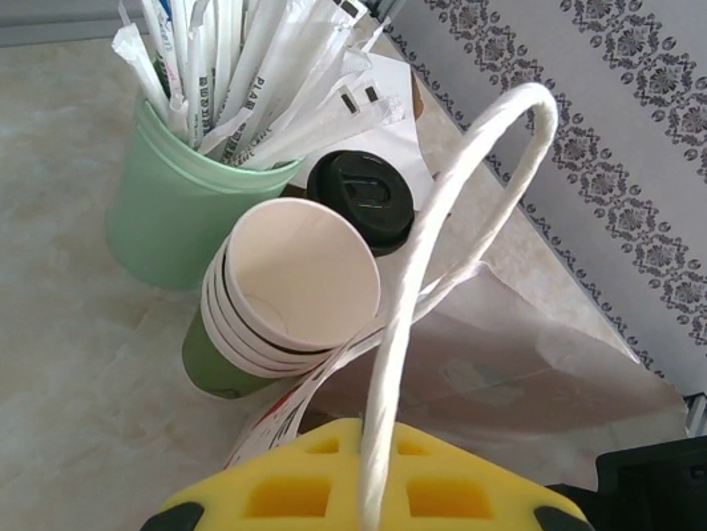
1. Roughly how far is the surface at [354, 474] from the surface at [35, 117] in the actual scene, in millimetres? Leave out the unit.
448
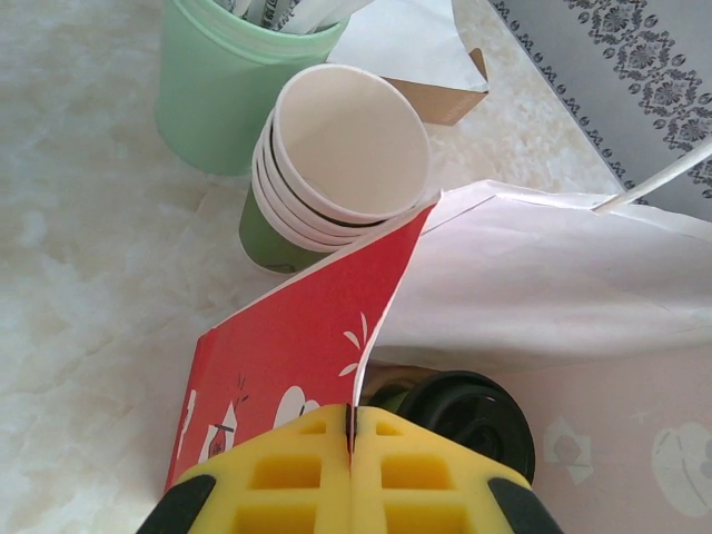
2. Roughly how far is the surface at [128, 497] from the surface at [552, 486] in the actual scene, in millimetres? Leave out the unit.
261
